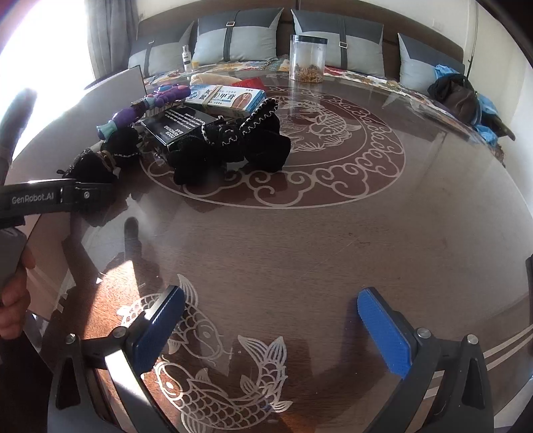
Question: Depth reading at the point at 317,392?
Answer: About 7.6 cm.

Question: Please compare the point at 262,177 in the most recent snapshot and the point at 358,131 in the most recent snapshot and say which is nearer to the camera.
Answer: The point at 262,177 in the most recent snapshot.

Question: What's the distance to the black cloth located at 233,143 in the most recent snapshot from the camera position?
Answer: About 15.3 cm.

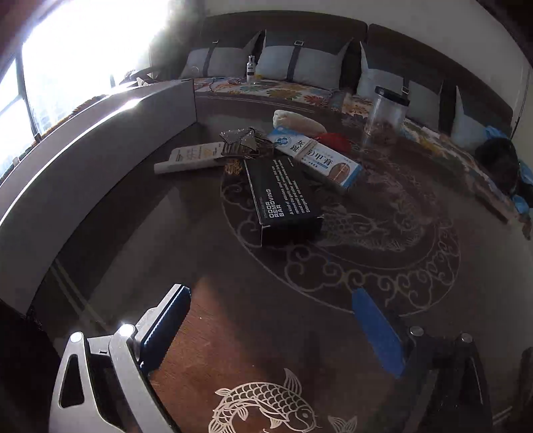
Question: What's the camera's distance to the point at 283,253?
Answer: About 20.0 cm.

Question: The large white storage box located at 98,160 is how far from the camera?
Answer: About 21.3 cm.

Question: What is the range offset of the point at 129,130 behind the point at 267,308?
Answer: About 9.1 cm.

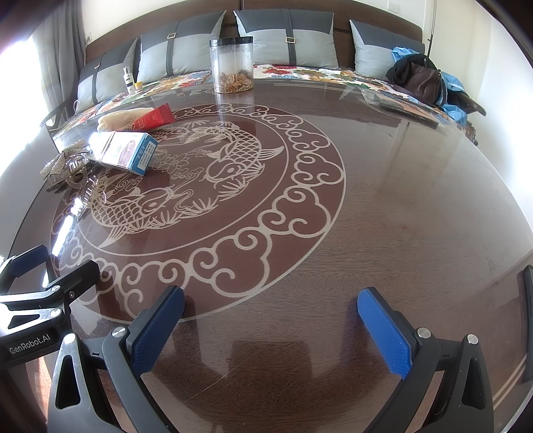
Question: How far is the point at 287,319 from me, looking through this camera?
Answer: About 10.4 cm.

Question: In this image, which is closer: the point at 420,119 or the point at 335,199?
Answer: The point at 335,199.

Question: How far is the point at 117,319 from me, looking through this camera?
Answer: About 9.7 cm.

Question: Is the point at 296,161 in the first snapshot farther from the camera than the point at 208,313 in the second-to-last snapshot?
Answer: Yes.

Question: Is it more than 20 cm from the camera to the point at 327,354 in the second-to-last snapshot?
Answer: No.

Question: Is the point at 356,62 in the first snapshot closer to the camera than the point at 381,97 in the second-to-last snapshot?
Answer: No.

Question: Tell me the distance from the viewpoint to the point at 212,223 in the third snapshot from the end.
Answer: About 14.6 cm.

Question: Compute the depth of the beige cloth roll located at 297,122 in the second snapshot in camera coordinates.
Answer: About 32.3 cm.

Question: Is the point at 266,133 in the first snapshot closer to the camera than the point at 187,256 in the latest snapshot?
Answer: No.

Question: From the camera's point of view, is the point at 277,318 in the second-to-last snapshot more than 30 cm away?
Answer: No.

